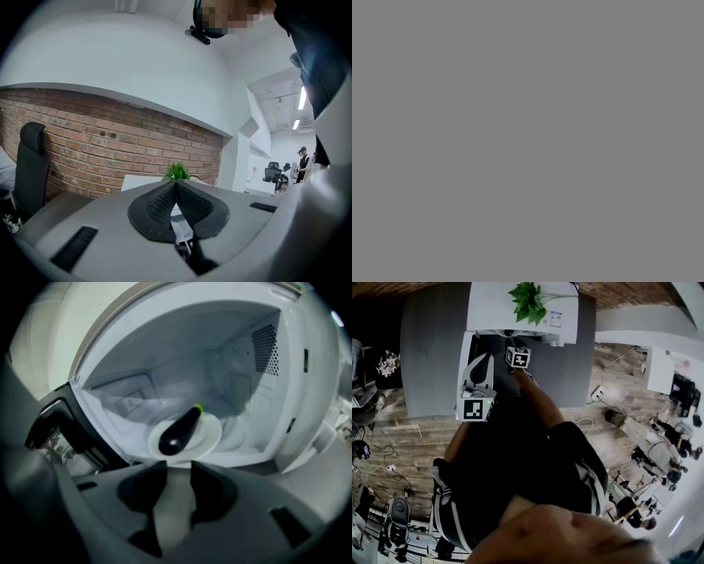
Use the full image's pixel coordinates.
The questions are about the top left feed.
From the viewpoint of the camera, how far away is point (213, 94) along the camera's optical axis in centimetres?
68.7

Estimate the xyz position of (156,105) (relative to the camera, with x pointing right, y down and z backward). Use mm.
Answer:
(-108, -200, -454)

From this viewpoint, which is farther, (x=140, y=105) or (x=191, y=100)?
(x=191, y=100)

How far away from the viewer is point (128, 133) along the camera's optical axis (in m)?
0.47

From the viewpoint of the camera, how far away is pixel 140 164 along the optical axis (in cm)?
49.7

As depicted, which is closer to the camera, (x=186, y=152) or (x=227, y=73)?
(x=186, y=152)

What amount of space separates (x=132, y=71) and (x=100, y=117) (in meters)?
0.34

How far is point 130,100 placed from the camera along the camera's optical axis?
0.42 meters

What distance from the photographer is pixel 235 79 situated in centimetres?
83.8

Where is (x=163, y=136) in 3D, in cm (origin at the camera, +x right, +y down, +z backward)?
(-8.9, -2.6, -57.9)

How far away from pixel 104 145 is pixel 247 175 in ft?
4.88

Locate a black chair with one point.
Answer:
(30,166)

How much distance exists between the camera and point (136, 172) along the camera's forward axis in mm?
479

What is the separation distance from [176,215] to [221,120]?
767mm

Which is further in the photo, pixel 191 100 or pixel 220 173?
pixel 220 173

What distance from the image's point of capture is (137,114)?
0.50 meters

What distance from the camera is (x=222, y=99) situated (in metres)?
0.75

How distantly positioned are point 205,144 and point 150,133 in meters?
0.52
